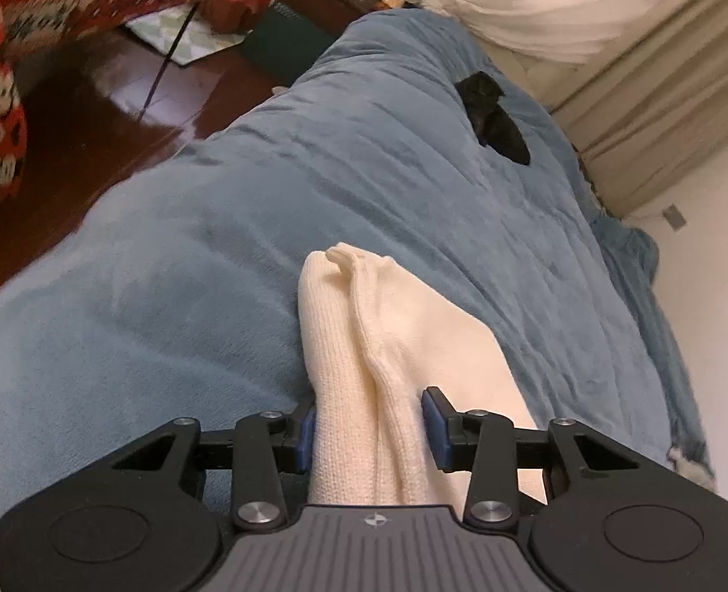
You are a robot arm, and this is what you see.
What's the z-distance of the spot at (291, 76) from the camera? Maybe 152.3 cm.
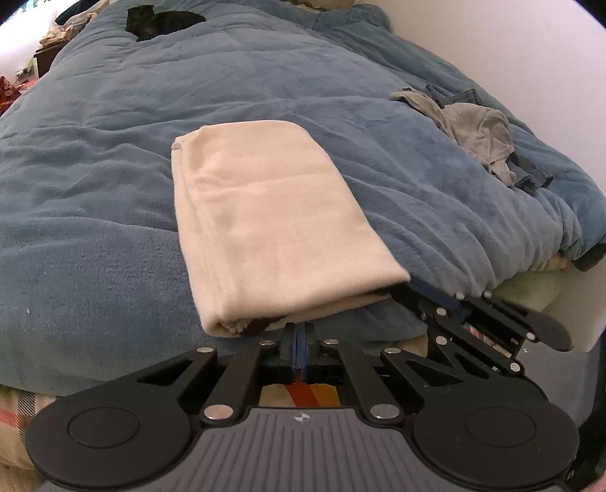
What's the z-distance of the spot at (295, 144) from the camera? Maybe 25.3 cm.
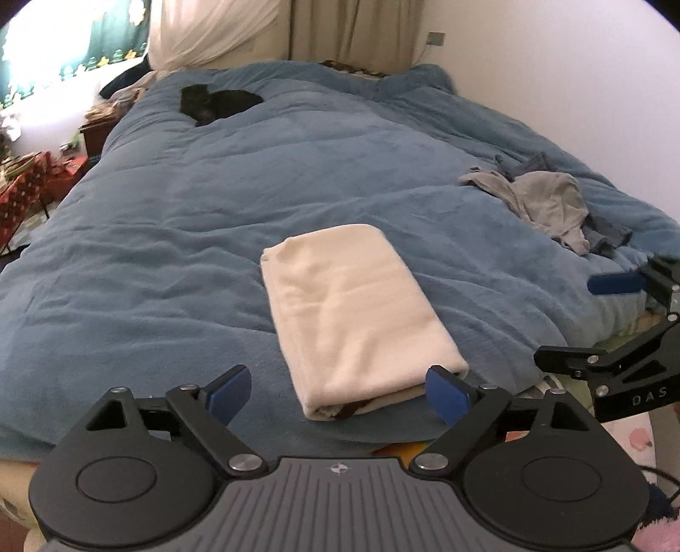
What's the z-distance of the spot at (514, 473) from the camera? Maybe 5.1 cm.
